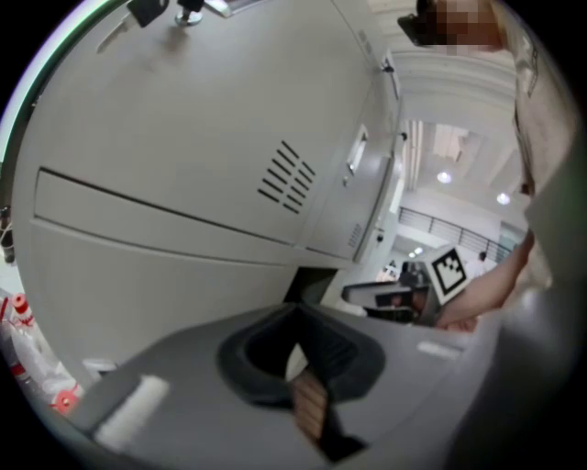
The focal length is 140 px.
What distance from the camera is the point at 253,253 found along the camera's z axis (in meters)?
0.148

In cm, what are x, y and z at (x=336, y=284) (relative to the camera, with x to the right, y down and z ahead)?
(13.2, 15.5, 41.2)

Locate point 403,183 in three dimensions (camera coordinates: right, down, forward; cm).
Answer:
(454.7, -217.7, 469.4)

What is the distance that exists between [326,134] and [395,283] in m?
0.261

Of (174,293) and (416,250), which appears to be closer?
(174,293)

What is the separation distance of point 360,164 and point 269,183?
0.237m

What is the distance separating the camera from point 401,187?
4735mm

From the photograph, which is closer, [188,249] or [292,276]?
[188,249]

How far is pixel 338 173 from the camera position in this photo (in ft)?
0.701

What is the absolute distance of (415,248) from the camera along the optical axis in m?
4.878

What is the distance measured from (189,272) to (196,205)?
2.31 inches

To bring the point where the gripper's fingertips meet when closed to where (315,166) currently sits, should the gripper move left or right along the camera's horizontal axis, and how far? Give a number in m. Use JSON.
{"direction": "right", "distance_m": 0.021}

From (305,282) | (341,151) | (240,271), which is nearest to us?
(240,271)

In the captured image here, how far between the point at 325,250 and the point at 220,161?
22.9 centimetres

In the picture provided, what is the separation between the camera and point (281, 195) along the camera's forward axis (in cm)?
14.8

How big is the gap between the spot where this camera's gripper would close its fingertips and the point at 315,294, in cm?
38.5

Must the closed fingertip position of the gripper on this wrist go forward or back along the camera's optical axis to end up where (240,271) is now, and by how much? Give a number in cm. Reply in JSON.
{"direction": "forward", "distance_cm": 3.2}

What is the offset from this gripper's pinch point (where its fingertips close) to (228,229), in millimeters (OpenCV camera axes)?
(-67, -58, 8)

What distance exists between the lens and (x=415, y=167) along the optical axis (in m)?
4.055

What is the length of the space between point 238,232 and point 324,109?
7.43 inches

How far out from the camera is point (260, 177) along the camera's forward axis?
123mm

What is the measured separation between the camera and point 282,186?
14.5cm

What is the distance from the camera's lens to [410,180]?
15.712 ft

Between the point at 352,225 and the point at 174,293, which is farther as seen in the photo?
the point at 352,225

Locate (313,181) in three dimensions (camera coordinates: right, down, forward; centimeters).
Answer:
(2.5, -7.2, 17.6)

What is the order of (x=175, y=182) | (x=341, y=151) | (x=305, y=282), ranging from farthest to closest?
1. (x=305, y=282)
2. (x=341, y=151)
3. (x=175, y=182)

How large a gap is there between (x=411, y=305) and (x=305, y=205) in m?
0.213
